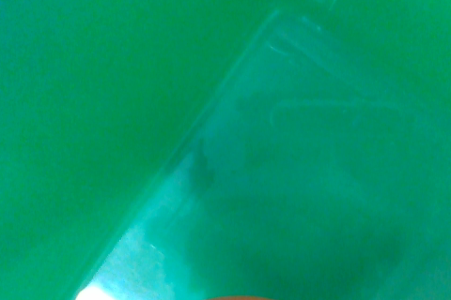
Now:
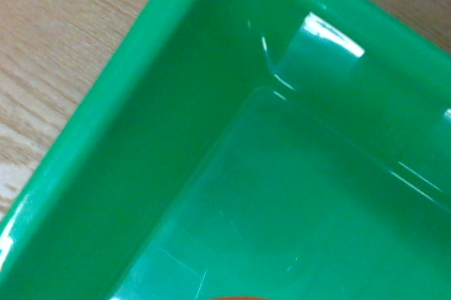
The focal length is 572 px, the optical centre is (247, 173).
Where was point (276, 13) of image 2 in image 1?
out of view
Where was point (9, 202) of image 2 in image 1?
out of view
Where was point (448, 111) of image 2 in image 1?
out of view
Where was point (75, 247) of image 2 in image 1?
out of view
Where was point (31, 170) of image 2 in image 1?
out of view
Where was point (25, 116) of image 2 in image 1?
out of view
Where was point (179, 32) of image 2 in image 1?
out of view
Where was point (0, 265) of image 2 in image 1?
out of view
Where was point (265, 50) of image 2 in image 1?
out of view
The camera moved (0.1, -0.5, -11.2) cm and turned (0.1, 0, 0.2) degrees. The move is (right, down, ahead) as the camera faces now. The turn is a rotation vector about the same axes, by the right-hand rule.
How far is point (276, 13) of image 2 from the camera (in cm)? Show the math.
In image 1: out of view, so can't triangulate
Depth by eye ≈ 19.7 cm
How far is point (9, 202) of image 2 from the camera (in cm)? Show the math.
In image 1: out of view, so can't triangulate
Depth by eye ≈ 32.1 cm
